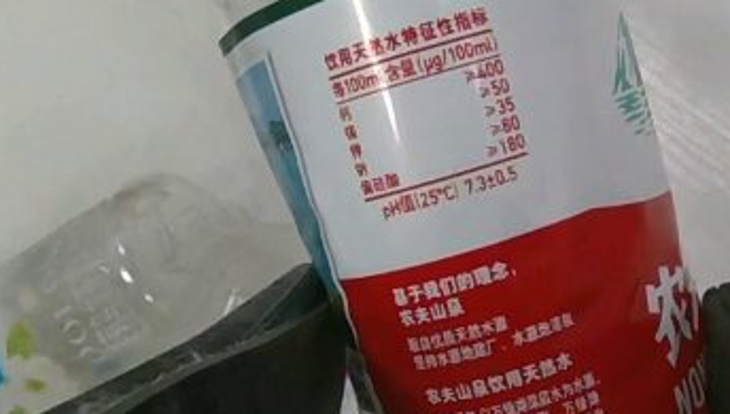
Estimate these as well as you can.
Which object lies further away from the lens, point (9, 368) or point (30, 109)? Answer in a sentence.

I'd go with point (30, 109).

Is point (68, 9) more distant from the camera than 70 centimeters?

Nope

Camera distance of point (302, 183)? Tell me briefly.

About 12.4 centimeters from the camera.

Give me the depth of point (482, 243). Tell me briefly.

About 11.3 centimeters.

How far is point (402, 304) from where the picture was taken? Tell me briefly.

11.7 centimeters.

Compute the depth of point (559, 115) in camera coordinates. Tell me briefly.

Around 11.3 centimeters.

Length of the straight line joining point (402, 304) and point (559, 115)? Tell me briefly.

3.1 centimeters

